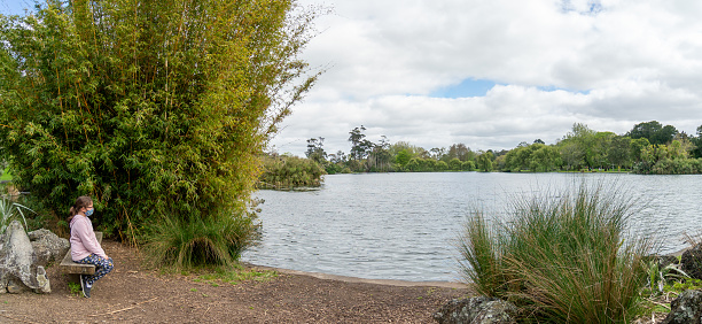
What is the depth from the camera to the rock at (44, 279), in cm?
429.7
